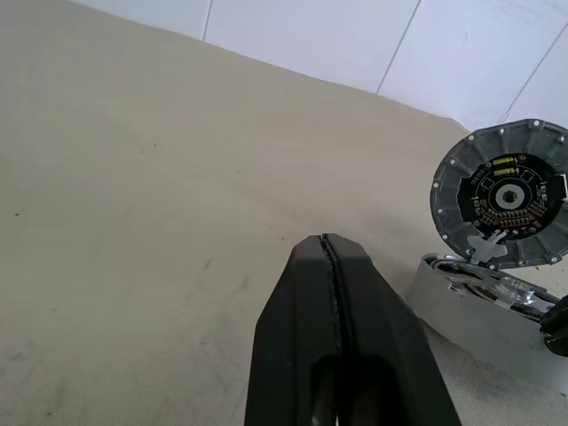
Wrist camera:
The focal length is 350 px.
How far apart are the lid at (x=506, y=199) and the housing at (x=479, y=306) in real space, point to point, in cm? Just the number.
6.3

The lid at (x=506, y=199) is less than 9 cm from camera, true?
no

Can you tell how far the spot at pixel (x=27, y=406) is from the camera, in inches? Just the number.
4.0

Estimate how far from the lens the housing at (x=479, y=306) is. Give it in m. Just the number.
0.155

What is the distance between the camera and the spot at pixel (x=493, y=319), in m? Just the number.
0.151

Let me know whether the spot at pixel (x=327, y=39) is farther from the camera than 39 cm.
yes

